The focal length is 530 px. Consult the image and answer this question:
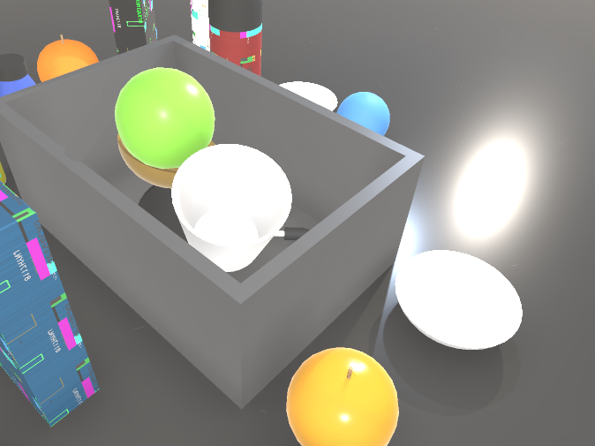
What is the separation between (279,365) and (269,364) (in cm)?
1.8

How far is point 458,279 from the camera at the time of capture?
47.0 centimetres

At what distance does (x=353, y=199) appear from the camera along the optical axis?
1.201 ft

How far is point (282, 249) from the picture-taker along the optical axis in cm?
48.8

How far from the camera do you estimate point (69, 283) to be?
1.461 ft

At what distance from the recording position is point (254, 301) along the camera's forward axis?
305 mm

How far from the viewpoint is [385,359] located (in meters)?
0.414

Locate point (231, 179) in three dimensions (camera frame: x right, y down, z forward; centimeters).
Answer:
(-5.4, -3.5, 42.7)

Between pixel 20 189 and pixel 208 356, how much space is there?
0.261 m

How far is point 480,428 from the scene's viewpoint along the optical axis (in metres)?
0.378

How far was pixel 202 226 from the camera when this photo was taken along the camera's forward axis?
1.452 feet

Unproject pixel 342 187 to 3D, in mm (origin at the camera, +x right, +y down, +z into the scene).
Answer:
(40, -32, 473)

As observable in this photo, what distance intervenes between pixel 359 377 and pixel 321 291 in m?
0.076

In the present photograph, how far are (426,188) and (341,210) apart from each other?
246 millimetres

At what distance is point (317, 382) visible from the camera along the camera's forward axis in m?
0.324

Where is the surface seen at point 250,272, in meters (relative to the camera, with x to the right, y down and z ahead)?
(-0.042, 0.044, 0.465)

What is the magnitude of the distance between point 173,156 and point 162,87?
0.054 metres
